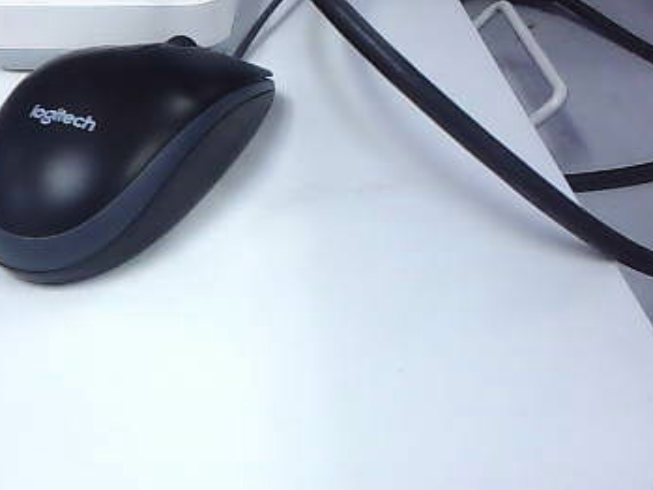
Q1. closer to camera: the surface at [399, 485] or the surface at [210, 262]? Answer in JSON.
A1. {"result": "surface at [399, 485]"}

Q2. Find the distance between the black mouse at pixel [122, 156] and the camera. Report lengths in inches. Answer in JSON.
A2. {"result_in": 8.3}

Q3. Which is nearer to us in this shot, the surface at [515, 167] or the surface at [633, 85]? Answer in JSON.
A3. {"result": "surface at [515, 167]"}

Q4. I need to know if the surface at [264, 247] is closer than 5.4 in to the camera. Answer in JSON.
A4. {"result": false}

Q5. What's the straight distance from the surface at [264, 247] over to the black mouse at pixel [122, 156]? Report lengths in inches. Answer in JSON.
A5. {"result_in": 1.8}

